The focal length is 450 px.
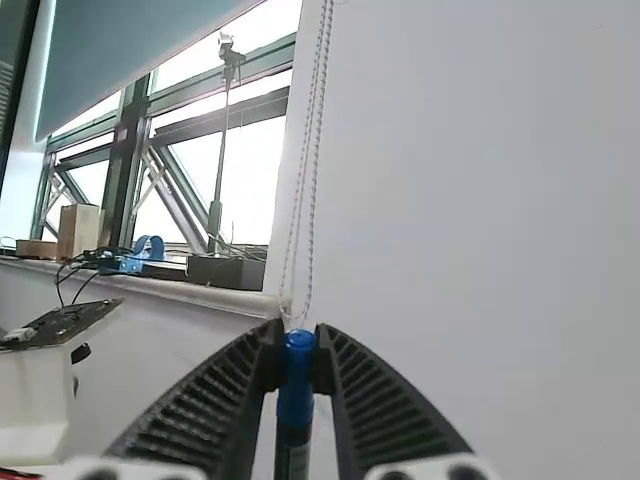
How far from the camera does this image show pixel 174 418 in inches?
3.41

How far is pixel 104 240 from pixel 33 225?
0.81m

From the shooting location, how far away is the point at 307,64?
74.5cm

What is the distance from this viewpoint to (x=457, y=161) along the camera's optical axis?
53.3 centimetres

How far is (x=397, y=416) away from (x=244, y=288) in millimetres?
708

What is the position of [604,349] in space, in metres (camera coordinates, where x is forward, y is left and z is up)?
(0.401, -0.244, -0.096)

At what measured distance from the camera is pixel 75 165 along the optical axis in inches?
67.58

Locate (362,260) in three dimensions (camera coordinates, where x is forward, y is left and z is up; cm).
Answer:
(60.0, -4.4, -2.6)

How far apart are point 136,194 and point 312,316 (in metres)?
0.92

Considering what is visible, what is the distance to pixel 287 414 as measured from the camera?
128 millimetres

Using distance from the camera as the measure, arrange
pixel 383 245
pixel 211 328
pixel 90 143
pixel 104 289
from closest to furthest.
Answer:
pixel 383 245 < pixel 211 328 < pixel 104 289 < pixel 90 143

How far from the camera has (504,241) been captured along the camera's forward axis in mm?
478

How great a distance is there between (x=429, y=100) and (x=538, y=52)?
0.434ft

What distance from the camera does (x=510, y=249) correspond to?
47.2 centimetres

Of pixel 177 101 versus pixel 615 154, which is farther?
pixel 177 101

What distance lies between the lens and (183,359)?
0.84 metres

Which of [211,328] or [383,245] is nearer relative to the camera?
[383,245]

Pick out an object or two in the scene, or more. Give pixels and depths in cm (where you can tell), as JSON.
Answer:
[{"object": "window", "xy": [180, 180]}, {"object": "white wall", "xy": [479, 200], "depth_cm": 50.5}, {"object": "blue pen", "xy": [295, 400], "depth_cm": 12.6}]
